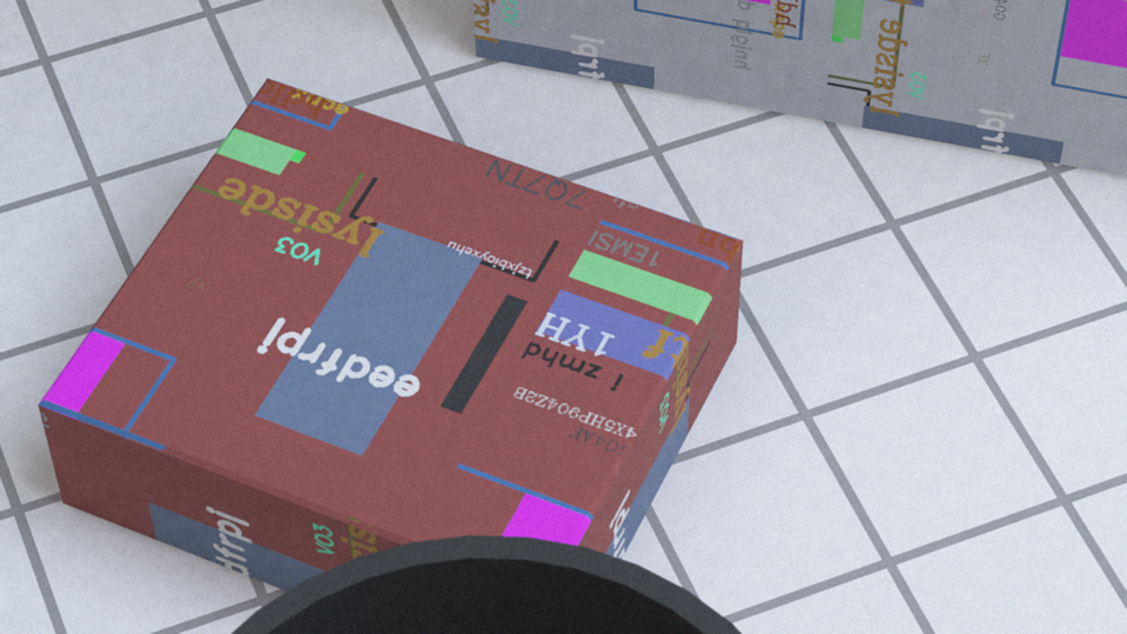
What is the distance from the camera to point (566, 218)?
458 millimetres

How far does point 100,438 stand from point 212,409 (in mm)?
17

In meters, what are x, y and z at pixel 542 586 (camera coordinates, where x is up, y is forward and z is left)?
(-0.030, 0.324, 0.002)

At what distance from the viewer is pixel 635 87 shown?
0.512m

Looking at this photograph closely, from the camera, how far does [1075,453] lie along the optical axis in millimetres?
463

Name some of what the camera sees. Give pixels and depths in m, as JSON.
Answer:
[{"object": "box", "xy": [389, 351], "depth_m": 0.442}]

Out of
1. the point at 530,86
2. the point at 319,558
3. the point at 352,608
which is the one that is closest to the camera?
the point at 352,608

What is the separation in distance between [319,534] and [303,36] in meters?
0.122

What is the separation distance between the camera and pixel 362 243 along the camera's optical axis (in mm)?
455

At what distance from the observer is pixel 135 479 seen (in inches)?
17.38

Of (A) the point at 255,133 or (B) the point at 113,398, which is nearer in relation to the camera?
(B) the point at 113,398

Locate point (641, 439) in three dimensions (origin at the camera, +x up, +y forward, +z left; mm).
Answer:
(-18, 436, -12)

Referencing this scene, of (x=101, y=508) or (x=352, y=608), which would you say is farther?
(x=101, y=508)

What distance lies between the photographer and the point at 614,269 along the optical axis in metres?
0.451

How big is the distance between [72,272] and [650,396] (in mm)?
109

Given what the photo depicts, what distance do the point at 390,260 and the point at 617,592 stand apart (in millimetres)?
142

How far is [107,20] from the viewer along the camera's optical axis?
0.523 meters

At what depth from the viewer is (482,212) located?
45.9cm
